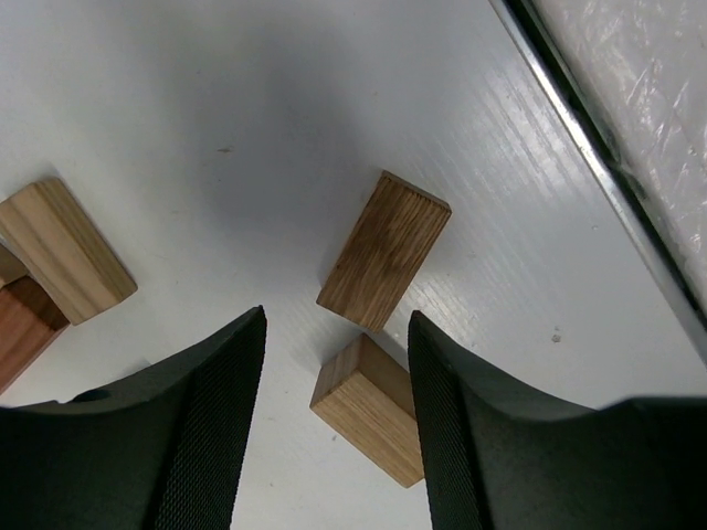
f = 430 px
Input: gap between jaw tips and the short tan block at (x=361, y=396)? No need to be exact. Reply in plain English.
Output: From the end effector fingertips to the short tan block at (x=361, y=396) it is 44 millimetres.
Input: gap between jaw tips and the dark brown wood block at (x=399, y=226)? No need to be exact. Reply in plain English.
Output: From the end effector fingertips to the dark brown wood block at (x=399, y=226) it is 43 millimetres.
